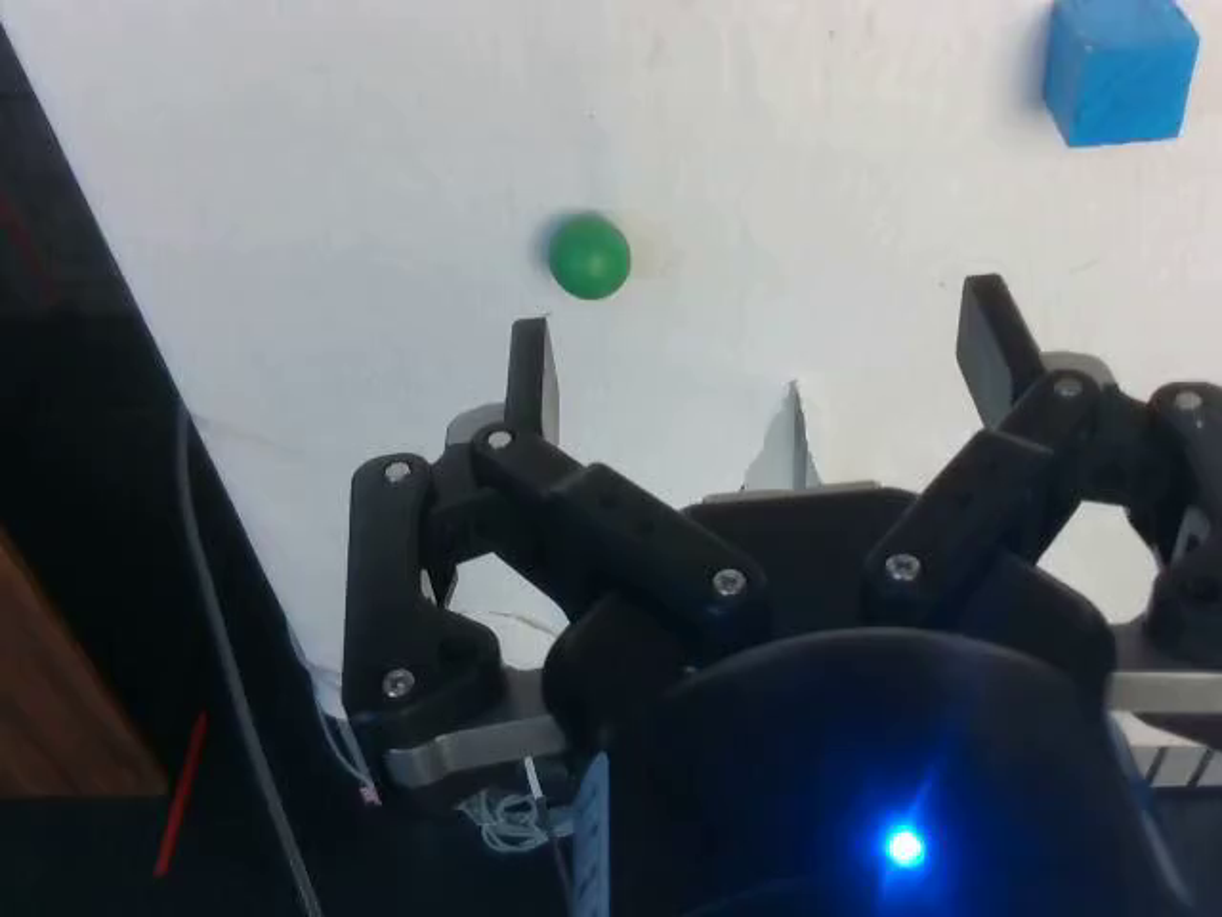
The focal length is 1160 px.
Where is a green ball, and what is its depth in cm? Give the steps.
Location: (587, 253)
Opposite edges: (589, 214), (589, 298)
Span in the image = 298 - 214 = 84 px
Physical span ≈ 4.3 cm
Distance from the camera = focal length × physical span / span in the image = 1160 × 4.3 / 84 = 59.4 cm
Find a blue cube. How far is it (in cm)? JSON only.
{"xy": [1121, 56], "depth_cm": 49.7}
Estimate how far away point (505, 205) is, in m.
0.615
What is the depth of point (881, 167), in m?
0.595
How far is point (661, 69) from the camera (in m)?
0.558
